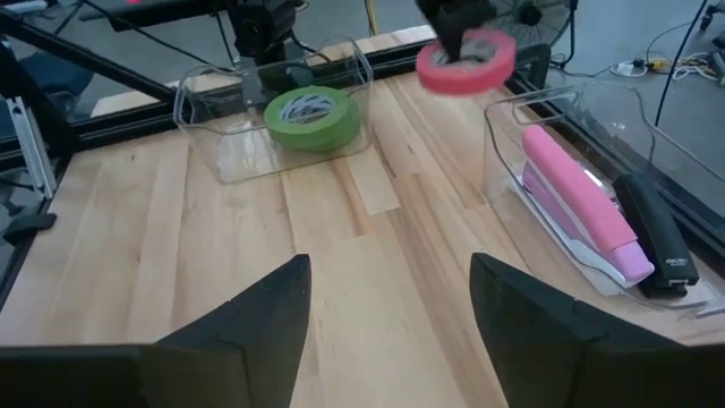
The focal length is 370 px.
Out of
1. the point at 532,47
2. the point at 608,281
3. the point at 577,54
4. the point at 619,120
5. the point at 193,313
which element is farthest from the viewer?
the point at 577,54

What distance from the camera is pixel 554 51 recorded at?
2316 mm

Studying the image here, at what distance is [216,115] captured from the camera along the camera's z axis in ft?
2.06

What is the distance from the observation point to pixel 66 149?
601 mm

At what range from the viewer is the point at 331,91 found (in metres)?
0.55

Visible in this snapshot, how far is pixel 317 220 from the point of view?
0.45 m

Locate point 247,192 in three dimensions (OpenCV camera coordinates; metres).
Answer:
(-0.151, -0.019, 0.496)

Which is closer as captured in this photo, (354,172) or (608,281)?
(608,281)

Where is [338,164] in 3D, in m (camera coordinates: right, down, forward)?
(-0.029, -0.058, 0.514)

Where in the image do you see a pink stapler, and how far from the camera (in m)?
(572, 195), 0.346 m

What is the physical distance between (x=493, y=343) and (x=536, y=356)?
1.8 centimetres

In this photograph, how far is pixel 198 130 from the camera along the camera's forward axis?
438 millimetres

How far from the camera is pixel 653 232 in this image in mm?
333

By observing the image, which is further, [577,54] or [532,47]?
[577,54]

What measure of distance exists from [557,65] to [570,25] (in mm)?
272

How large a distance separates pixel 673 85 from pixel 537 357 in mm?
2701

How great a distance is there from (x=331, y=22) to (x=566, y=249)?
3177 millimetres

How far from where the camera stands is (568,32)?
92.77 inches
